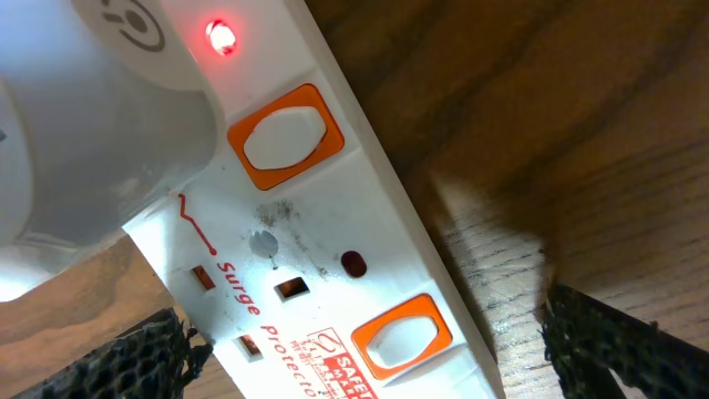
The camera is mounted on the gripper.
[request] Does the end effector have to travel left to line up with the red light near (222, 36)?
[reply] yes
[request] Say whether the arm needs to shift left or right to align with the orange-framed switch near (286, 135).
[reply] left
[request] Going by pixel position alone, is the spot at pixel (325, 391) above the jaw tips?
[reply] no
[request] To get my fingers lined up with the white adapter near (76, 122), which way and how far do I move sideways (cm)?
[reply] 3.4 cm left
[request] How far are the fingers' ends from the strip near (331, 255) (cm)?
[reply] 2.7 cm
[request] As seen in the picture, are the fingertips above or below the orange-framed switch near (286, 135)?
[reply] below
